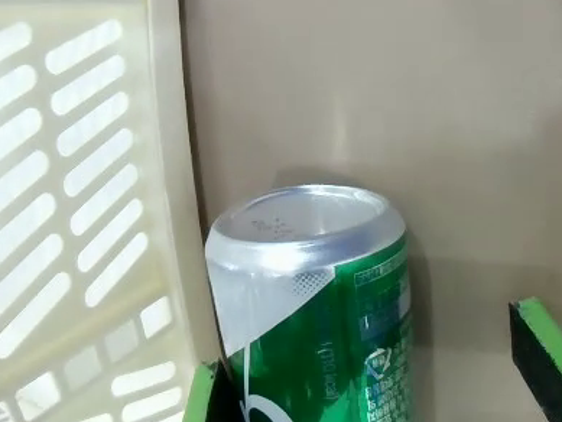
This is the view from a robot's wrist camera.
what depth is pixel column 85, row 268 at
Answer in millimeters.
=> 147 millimeters
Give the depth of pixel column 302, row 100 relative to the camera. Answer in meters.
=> 0.152 meters
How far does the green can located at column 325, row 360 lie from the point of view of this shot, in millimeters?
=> 118 millimeters
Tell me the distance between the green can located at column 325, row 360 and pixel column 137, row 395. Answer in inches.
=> 3.4 inches
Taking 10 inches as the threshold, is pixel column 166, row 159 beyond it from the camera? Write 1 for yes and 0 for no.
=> 0
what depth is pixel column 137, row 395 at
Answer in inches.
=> 6.8 inches
